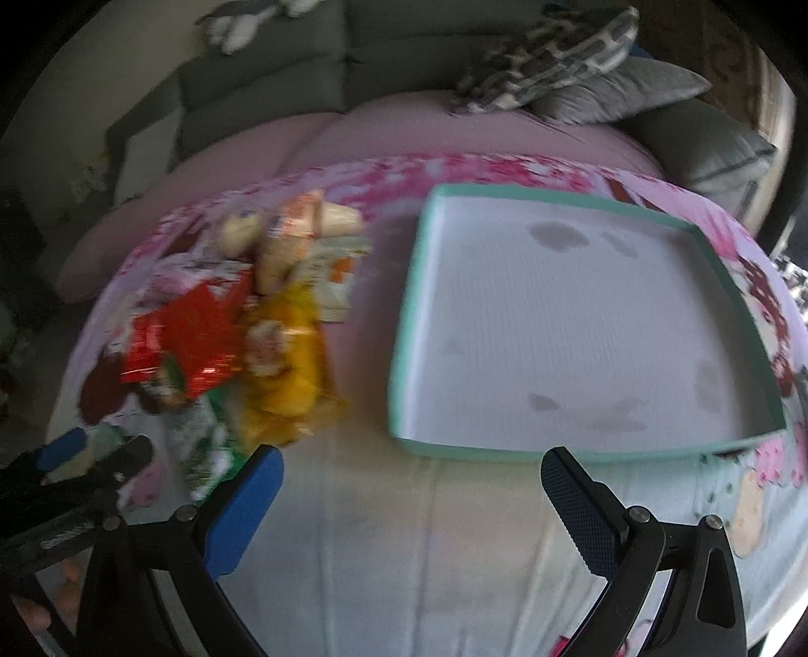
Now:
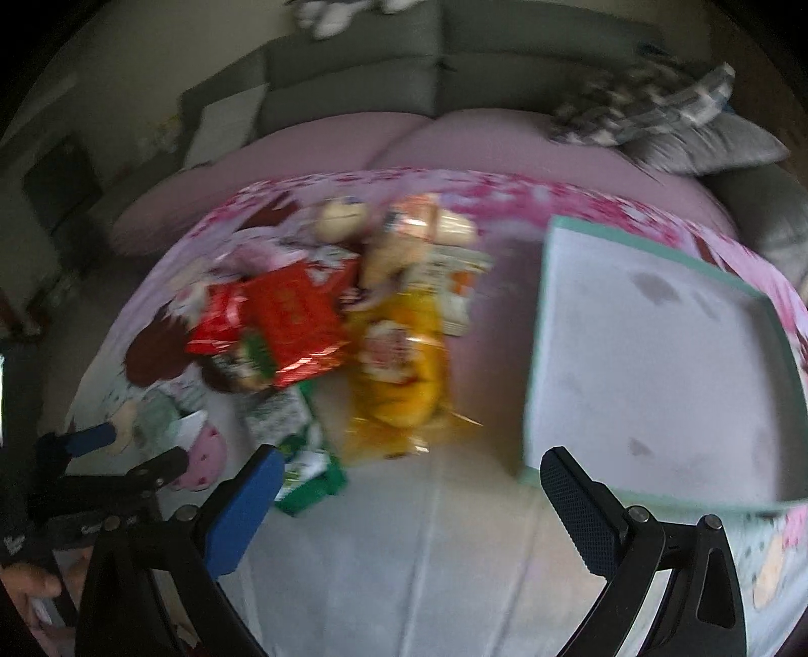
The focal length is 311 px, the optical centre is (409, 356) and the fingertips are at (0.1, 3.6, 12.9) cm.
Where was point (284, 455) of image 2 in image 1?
[197, 458]
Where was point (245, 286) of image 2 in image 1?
[160, 313]
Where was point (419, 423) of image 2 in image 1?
[306, 409]
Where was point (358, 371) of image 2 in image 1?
[245, 371]
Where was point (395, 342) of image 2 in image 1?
[269, 338]
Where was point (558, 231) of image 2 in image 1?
[441, 199]
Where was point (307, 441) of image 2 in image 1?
[212, 442]
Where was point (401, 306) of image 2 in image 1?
[278, 303]
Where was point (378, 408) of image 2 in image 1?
[262, 401]
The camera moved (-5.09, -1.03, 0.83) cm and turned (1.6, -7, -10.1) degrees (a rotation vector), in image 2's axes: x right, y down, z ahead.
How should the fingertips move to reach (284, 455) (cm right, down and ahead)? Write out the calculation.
Match in image 1: (197, 458)
Lens distortion: too large to triangulate
Estimated depth ≈ 15.7 cm
Right of the camera ≈ -7.0 cm
Down from the camera ≈ 5.5 cm
Offset = (right, down, depth) - fingertips = (-7.0, 5.5, 15.7) - (0.1, 3.6, 12.9) = (-7.1, 1.9, 2.8) cm
Between the fingers? no
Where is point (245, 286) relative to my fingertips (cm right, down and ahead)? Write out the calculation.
Match in image 1: (160, 313)
Lens distortion: too large to triangulate
Estimated depth ≈ 23.4 cm
Right of the camera ≈ -14.0 cm
Down from the camera ≈ -6.0 cm
Offset = (right, down, depth) - fingertips = (-14.0, -6.0, 23.4) - (0.1, 3.6, 12.9) = (-14.1, -9.6, 10.5) cm
Between the fingers? no
